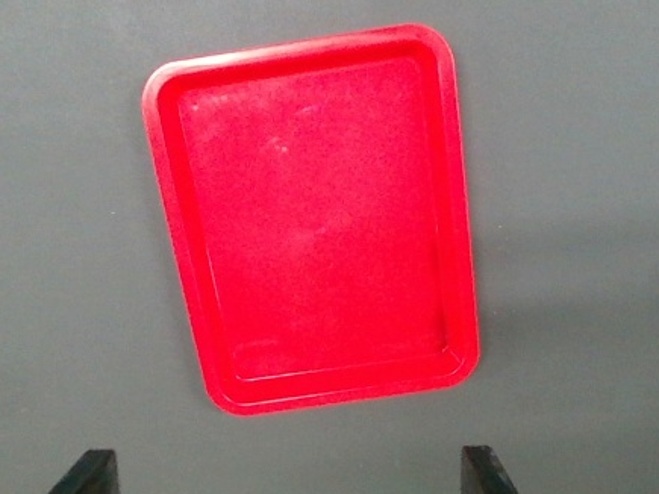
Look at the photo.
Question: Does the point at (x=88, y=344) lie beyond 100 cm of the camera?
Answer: no

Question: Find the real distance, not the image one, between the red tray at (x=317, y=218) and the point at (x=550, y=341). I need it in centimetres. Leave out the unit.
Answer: 26.5

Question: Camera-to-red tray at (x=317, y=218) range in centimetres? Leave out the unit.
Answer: 55.0

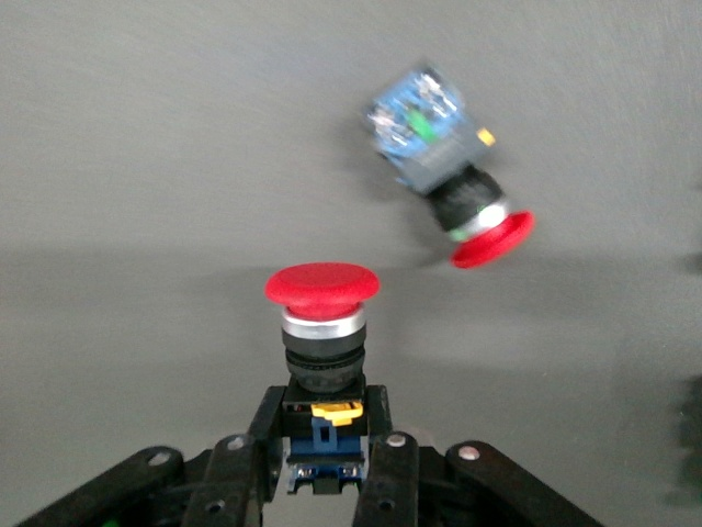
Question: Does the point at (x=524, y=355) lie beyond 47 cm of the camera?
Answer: no

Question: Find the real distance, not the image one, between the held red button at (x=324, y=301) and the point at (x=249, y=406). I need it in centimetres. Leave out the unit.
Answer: 12.1

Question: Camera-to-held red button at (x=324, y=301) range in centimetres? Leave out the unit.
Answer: 13.6

